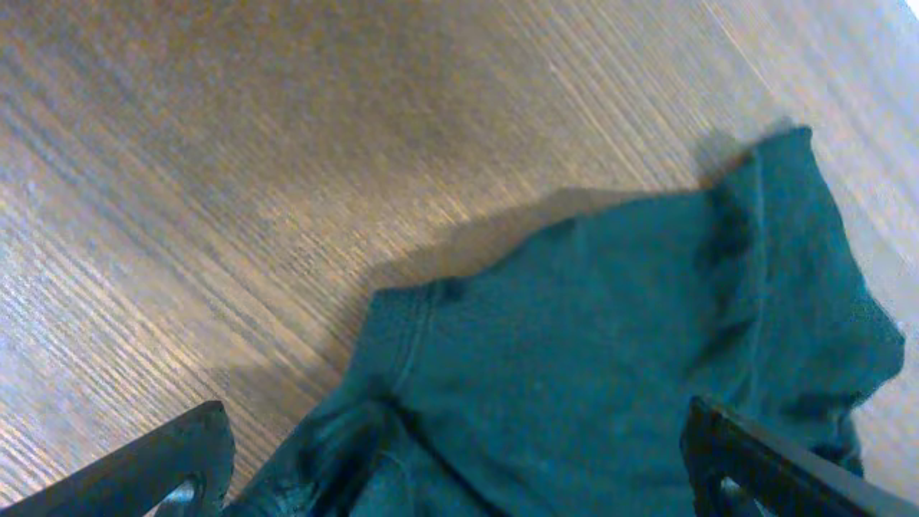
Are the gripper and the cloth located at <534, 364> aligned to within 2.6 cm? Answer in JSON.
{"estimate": false}
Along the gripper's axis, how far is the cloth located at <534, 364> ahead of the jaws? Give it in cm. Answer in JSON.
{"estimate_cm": 7.8}
